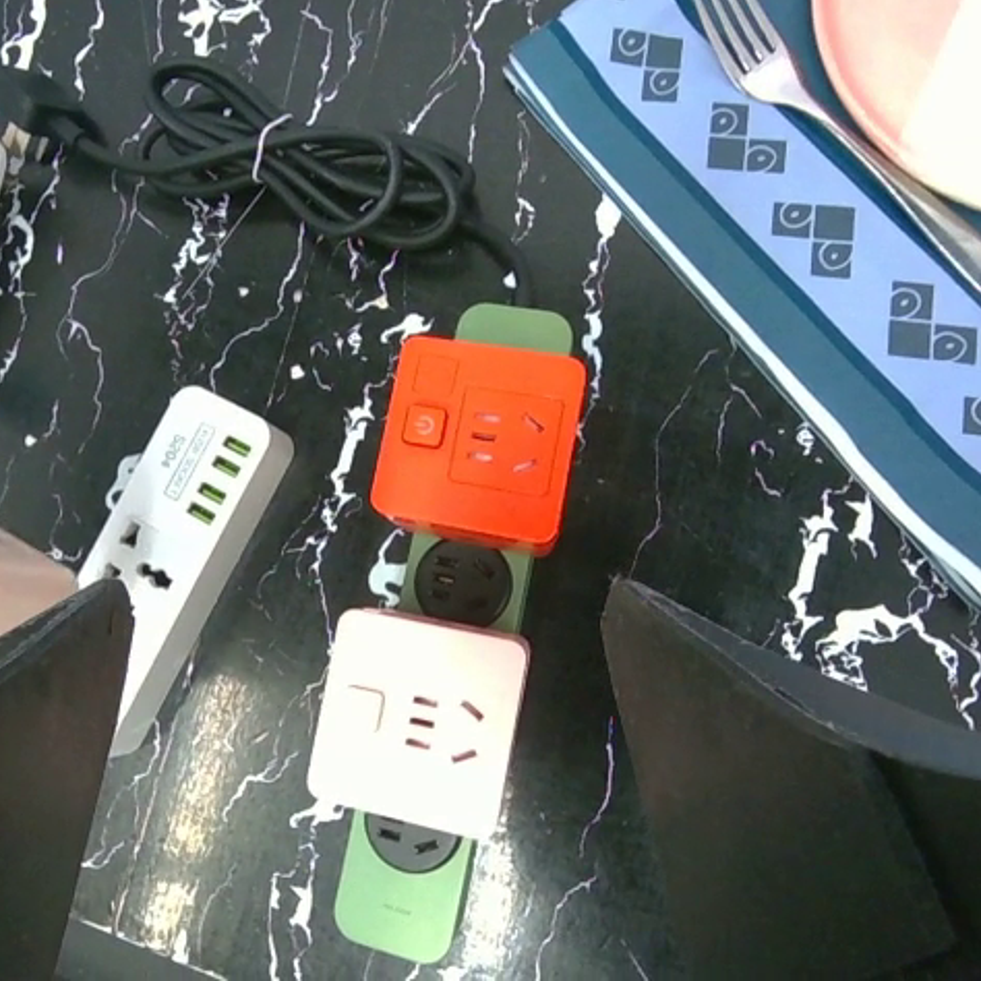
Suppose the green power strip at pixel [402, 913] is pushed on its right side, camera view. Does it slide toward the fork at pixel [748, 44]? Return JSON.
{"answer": "no"}

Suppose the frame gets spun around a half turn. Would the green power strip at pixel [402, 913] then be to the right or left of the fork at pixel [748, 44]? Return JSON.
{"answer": "right"}

